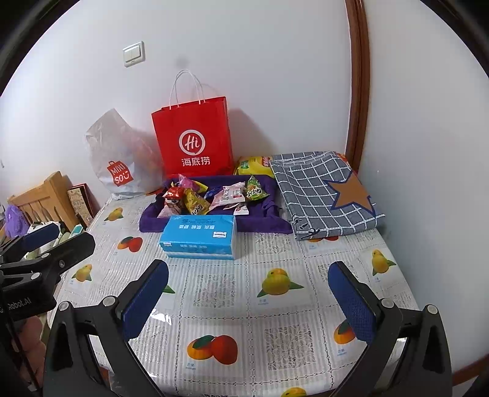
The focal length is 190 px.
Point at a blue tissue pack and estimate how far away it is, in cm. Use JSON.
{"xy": [187, 236], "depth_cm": 36.2}
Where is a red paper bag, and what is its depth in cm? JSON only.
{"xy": [192, 131], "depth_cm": 50.8}
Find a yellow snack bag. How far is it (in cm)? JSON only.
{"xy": [257, 164], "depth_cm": 61.8}
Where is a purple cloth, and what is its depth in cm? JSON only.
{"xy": [263, 219], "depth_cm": 42.7}
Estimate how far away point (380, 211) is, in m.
0.417
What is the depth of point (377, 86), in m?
0.416
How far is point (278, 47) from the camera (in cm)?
44.6
